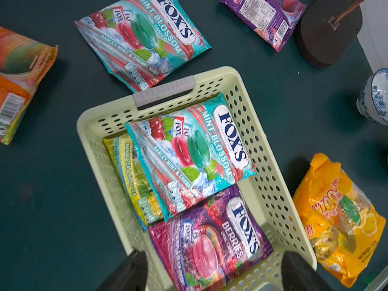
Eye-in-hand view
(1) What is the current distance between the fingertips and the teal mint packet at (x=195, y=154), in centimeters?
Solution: 18.8 centimeters
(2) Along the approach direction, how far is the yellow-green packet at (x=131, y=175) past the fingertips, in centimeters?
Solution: 16.2 centimeters
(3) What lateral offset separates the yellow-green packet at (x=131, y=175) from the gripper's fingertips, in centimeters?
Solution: 11.2 centimeters left
